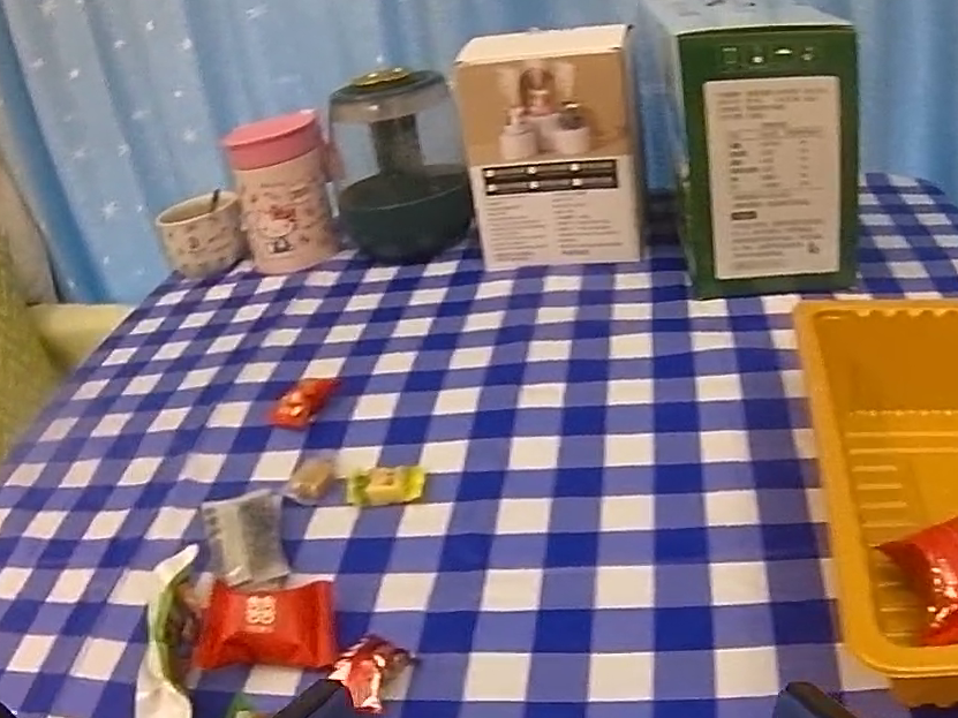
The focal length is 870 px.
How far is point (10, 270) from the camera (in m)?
1.150
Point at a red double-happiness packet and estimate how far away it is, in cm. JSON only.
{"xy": [274, 626], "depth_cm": 39.1}
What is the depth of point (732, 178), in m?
0.564
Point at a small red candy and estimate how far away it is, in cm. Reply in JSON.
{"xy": [941, 564], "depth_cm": 35.8}
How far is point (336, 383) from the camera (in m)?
0.566
